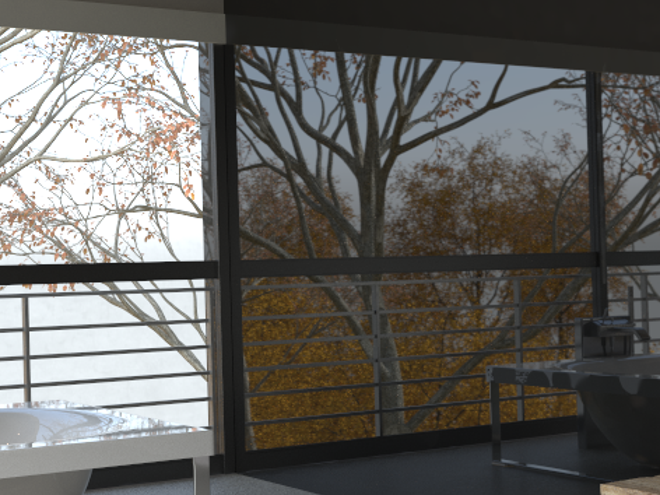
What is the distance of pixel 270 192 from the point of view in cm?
595

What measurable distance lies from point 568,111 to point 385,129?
3.38ft

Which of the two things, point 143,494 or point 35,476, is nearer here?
point 35,476

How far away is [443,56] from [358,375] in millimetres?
1419

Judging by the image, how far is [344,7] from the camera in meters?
5.43

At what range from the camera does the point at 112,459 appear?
12.6 ft

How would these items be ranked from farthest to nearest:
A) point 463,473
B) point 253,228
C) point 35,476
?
point 253,228 > point 463,473 > point 35,476

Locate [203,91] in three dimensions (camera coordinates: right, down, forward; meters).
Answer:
(-1.12, -1.38, 10.93)

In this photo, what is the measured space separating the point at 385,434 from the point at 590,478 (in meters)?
1.14

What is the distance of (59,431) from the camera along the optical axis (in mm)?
4622

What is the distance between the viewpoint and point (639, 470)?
13.5ft

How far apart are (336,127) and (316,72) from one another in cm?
30

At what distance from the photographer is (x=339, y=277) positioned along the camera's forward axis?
5490mm

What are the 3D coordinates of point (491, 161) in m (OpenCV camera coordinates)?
(0.59, -0.32, 4.67)

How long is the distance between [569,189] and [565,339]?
516mm

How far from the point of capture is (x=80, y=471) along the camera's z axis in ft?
13.4

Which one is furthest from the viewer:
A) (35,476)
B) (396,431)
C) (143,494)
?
(143,494)

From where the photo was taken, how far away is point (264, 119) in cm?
598

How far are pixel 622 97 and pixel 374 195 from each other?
1.38 metres

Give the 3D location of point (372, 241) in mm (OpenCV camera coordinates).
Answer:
(176, -26, 5282)

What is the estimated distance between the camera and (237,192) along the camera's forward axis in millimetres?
6210

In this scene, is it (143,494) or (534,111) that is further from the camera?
(143,494)
